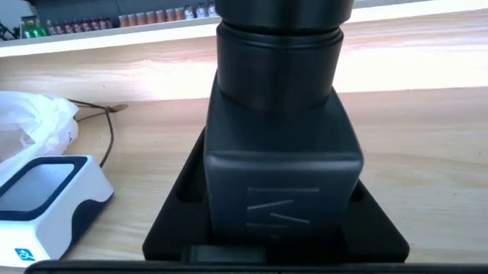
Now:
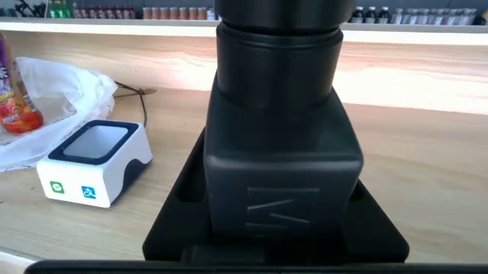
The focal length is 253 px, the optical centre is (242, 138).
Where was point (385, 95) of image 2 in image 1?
[377, 79]
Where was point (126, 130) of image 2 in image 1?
[72, 166]
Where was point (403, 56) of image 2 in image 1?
[392, 33]
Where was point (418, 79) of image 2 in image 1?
[412, 57]
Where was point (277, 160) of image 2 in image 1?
on the gripper
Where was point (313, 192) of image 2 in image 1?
on the gripper
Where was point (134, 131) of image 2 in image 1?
[82, 166]
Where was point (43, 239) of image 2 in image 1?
out of view
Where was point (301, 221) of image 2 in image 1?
on the gripper
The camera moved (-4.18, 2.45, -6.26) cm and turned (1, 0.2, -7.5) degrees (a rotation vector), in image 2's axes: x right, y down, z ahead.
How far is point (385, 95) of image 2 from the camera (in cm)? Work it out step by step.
Same point in image 1: (377, 79)
Lens distortion: small
Corrected for the turn = (377, 79) rotated by (-1, -0.2, 7.5) degrees = (382, 102)
Parallax in y = 102 - 95 = 7 px, too small to triangulate
Depth ≈ 56.7 cm
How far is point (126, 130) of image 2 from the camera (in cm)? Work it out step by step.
Same point in image 1: (72, 166)
Lens distortion: small
Corrected for the turn = (72, 166) rotated by (-1, -0.2, 7.5) degrees = (68, 148)
Parallax in x = 68 - 126 = -58 px
Pixels from centre = 68 - 242 = -174 px
Depth = (focal length * move right - pixels from centre * move ahead) / parallax = (253 * (-4.18) - (-174) * (-6.26)) / (-58) = (-1057.54 - 1089.24) / (-58) = -2146.78 / (-58) = 37.0 cm
